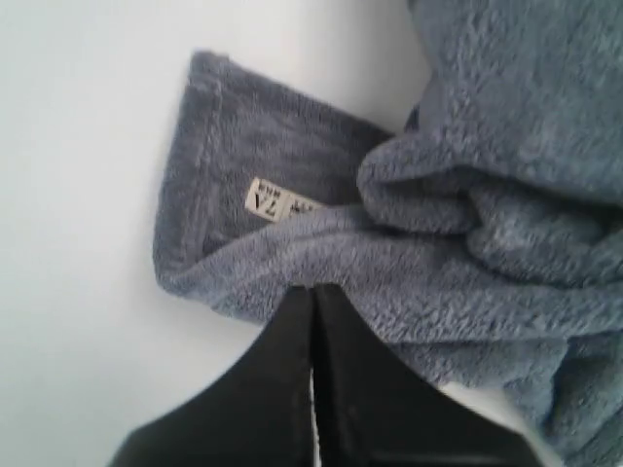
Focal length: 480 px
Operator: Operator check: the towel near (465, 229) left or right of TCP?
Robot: right
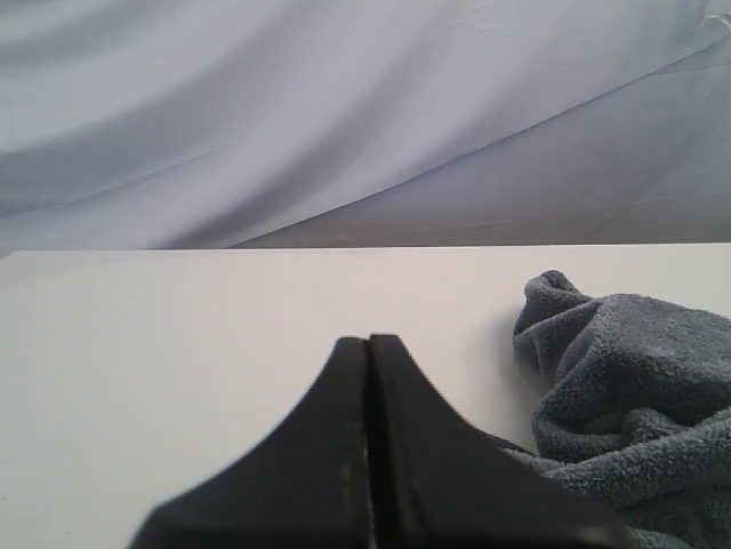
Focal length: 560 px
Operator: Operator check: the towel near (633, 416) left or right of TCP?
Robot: right
